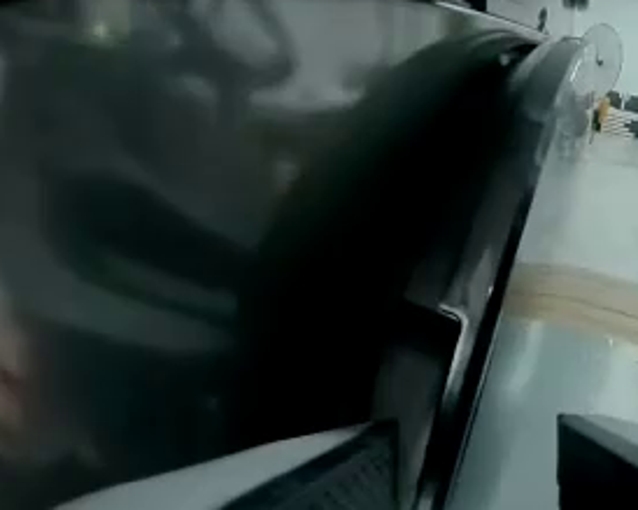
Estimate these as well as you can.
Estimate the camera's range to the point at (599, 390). 0.620 m
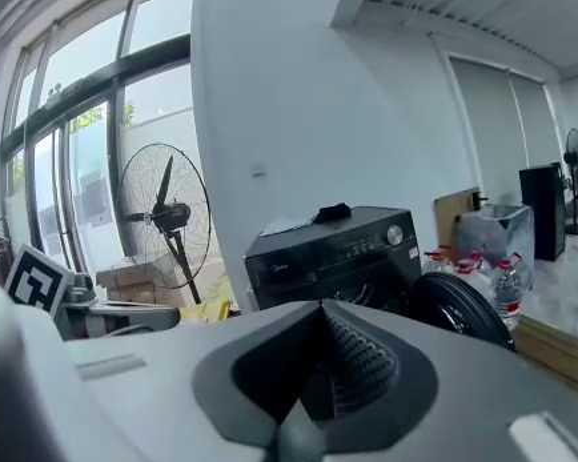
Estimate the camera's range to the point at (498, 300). 0.822 m
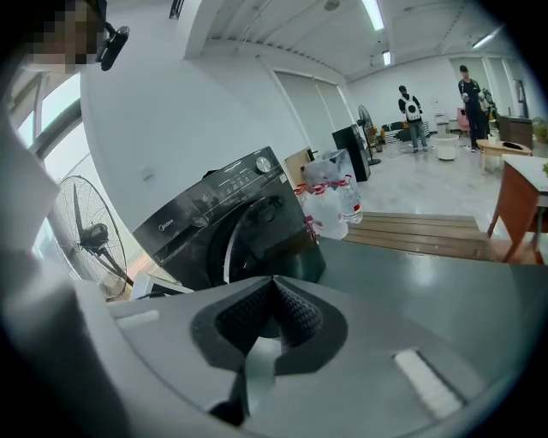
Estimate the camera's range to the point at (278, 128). 1.510 m
